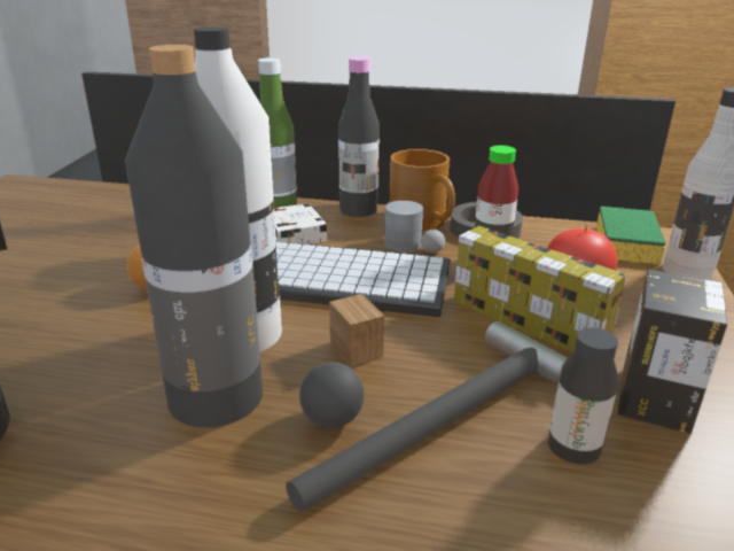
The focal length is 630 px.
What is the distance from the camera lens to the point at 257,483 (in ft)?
1.628

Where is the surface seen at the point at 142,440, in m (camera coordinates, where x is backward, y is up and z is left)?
(-0.537, -0.141, 0.192)

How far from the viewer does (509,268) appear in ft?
2.221

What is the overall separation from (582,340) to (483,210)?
1.101 ft

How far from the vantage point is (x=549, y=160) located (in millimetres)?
1231

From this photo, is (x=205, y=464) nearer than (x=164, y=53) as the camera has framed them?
No

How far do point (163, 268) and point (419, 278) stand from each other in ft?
1.181

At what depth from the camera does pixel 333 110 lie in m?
1.269

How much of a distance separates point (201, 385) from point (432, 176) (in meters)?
0.493

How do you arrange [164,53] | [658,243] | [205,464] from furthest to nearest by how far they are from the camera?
[658,243]
[205,464]
[164,53]

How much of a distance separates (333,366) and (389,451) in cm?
8.5

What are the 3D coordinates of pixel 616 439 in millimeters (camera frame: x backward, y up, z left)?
(-547, -141, -215)

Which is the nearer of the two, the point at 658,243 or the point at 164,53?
the point at 164,53

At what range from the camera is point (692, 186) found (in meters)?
0.763

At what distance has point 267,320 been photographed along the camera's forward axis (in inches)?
25.50

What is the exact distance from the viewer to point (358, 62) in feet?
2.903

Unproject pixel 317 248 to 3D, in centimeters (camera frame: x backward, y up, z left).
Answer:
(-83.8, 3.6, 6.7)

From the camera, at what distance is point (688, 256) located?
2.594ft

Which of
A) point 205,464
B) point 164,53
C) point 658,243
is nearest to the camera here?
point 164,53

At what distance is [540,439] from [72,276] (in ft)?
1.965

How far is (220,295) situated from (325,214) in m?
0.505

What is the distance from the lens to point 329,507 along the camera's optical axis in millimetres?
476
